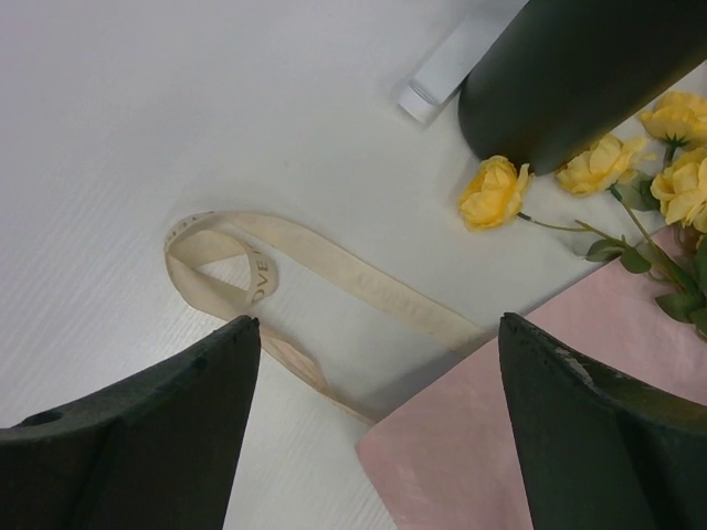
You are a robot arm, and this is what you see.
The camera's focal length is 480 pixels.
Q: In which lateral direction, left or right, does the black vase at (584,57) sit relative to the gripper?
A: Confirmed: right.
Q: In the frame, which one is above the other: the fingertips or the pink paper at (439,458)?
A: The fingertips appear above the pink paper at (439,458) in the frame.
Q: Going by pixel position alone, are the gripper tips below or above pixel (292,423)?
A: The gripper tips appear above pixel (292,423) in the photo.
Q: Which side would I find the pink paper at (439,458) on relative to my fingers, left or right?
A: Right, as far as I can tell.
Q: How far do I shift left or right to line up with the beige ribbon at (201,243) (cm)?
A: 11.7 centimeters to the left, approximately.
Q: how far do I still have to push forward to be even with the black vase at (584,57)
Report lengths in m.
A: Estimated 0.147 meters.
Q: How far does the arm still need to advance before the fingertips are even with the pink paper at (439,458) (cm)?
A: Still 2.5 centimeters.
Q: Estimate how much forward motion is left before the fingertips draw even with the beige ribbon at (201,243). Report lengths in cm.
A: Approx. 13.1 centimeters.
